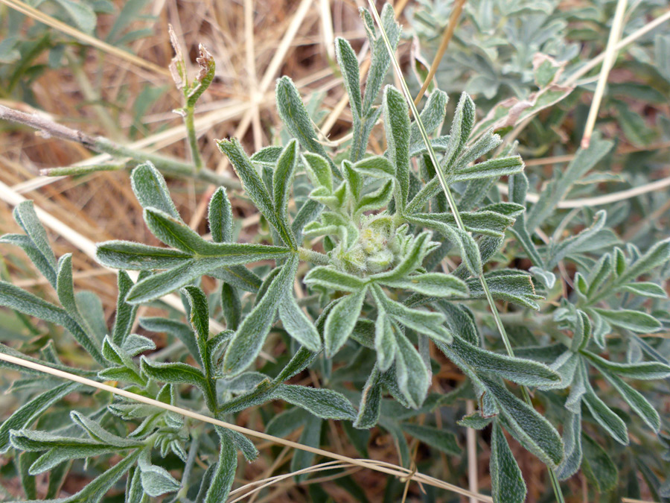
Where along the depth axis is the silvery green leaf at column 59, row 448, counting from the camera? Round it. 5 inches, roughly.
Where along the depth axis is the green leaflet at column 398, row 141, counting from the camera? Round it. 5 inches, roughly.
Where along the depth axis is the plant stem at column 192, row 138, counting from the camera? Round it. 7 inches, roughly.
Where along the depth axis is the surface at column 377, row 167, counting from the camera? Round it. 5 inches, roughly.
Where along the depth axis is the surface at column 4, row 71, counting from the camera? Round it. 9 inches, roughly.
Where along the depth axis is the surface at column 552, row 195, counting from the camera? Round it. 7 inches, roughly.
